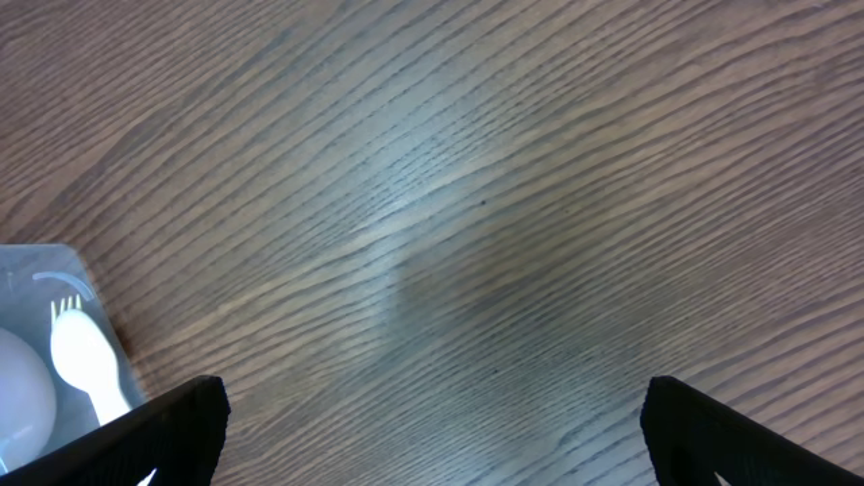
How far away from the viewer does the container seen at column 56, row 257 sit? -> 26.8 cm
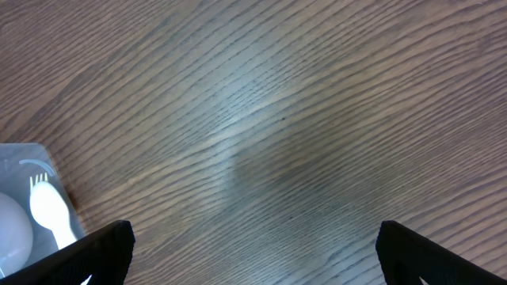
How far away from the viewer does the container seen at column 24, row 159 sit? -> 26.9 cm
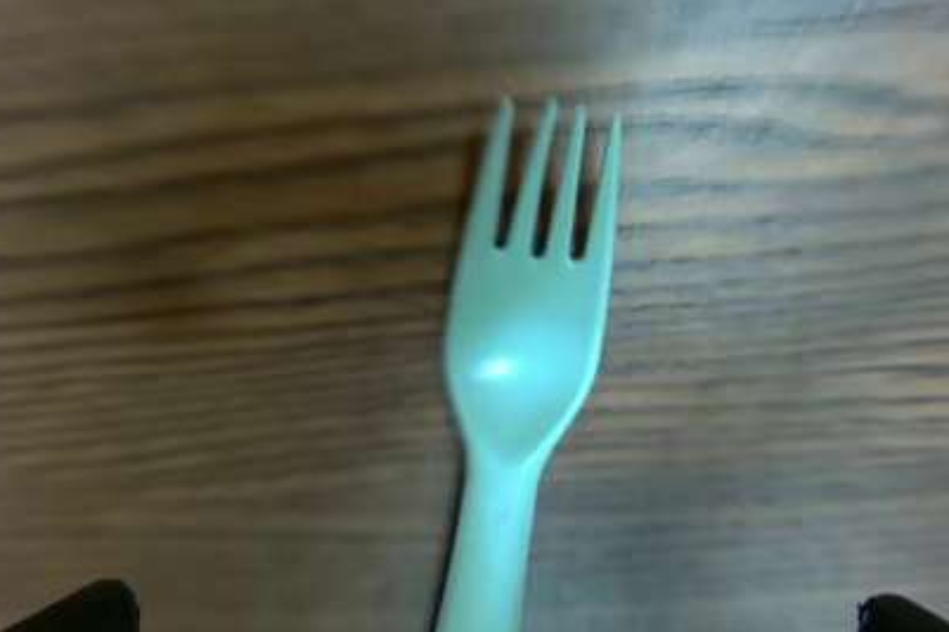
How far away from the viewer does the fork seen at column 526, row 356 sit? -> 12.4 cm
